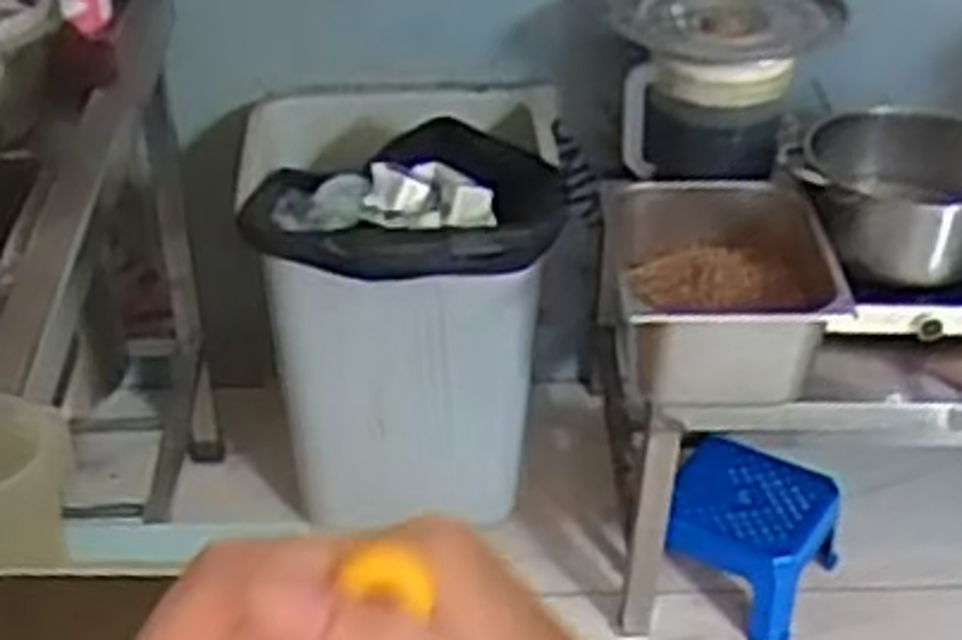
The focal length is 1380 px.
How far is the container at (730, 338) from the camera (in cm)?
170.7
